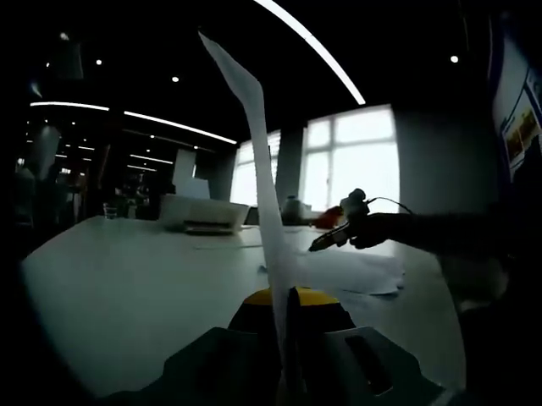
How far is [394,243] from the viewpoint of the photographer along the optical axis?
0.848 metres

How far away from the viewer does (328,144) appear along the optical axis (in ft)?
9.608

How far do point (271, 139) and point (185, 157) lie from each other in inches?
119.64

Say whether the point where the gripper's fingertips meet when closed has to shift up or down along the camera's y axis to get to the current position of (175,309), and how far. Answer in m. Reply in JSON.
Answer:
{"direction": "down", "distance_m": 0.075}

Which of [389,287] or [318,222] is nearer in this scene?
[389,287]

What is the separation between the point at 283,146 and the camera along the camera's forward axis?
3575 mm

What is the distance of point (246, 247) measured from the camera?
0.554 meters

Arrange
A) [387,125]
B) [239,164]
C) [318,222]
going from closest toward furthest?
[318,222]
[387,125]
[239,164]

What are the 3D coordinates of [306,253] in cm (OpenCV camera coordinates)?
(7.0, 16.1, 55.8)

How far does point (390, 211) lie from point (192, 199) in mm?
2337

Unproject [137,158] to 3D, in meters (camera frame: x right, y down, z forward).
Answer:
(-5.009, -1.518, 4.360)

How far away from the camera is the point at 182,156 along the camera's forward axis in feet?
15.845

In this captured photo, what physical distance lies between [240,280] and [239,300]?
74 mm

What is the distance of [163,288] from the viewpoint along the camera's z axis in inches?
7.43

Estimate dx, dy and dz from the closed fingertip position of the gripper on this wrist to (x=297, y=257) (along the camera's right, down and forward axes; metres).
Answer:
(0.038, 0.104, 0.368)

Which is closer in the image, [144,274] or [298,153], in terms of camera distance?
[144,274]

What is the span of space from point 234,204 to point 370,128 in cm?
251.4

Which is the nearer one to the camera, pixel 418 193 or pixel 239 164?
pixel 418 193

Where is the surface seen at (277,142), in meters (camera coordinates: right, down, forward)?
(-0.172, -1.316, 3.712)

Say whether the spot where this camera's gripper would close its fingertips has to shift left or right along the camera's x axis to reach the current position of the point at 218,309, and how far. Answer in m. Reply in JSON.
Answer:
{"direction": "left", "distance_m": 0.079}

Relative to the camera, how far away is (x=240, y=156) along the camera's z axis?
4.626 meters

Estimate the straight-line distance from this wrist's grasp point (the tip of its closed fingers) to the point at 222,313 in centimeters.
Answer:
11.9

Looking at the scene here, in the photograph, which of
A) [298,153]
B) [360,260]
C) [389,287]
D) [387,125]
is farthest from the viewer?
[298,153]

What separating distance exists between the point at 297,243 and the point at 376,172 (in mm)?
2112

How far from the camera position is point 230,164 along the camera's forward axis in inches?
194.95

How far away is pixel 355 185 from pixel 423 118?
154.5 centimetres

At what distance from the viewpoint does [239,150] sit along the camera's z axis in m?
4.734
